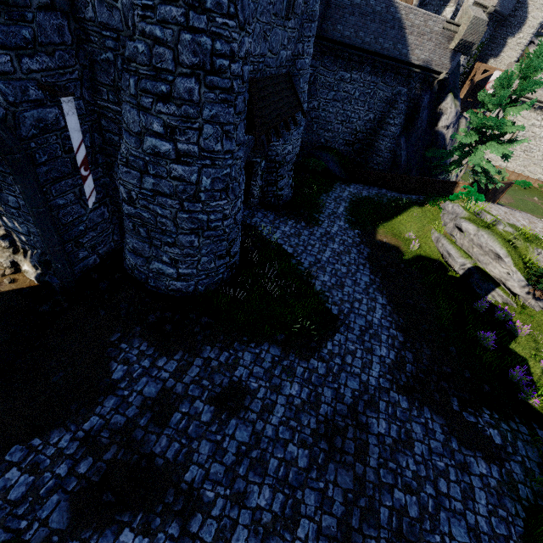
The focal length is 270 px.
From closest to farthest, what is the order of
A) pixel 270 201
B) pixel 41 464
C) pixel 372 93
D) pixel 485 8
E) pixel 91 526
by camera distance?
pixel 91 526 < pixel 41 464 < pixel 270 201 < pixel 372 93 < pixel 485 8

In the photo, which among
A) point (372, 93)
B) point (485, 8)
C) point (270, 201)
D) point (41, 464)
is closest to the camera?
point (41, 464)

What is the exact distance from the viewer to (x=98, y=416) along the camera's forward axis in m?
6.83

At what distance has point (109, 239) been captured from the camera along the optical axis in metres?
10.4

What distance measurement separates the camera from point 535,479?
7.51 m

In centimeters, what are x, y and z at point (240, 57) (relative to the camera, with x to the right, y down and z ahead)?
(-76, -522, 662)

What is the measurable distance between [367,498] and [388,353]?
4767 millimetres

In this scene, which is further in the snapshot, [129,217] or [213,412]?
[129,217]

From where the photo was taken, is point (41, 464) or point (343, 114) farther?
point (343, 114)

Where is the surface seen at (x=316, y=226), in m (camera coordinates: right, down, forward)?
(2.61, -2.61, 15.61)

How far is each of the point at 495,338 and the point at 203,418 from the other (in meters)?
12.5

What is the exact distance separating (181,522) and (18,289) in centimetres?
888

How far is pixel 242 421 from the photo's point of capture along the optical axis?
745cm

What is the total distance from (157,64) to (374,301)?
36.1 ft

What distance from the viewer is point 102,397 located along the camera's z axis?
716cm

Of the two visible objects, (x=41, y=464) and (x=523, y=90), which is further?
(x=523, y=90)

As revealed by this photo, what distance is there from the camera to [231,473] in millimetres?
6570

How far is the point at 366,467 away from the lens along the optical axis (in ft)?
23.3

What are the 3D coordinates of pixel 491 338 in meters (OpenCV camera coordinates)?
(9.24, 2.79, 11.39)

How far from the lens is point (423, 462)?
7.44m

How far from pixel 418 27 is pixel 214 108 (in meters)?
19.8

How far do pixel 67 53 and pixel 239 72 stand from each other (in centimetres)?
418

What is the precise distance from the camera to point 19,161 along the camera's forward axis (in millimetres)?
6332
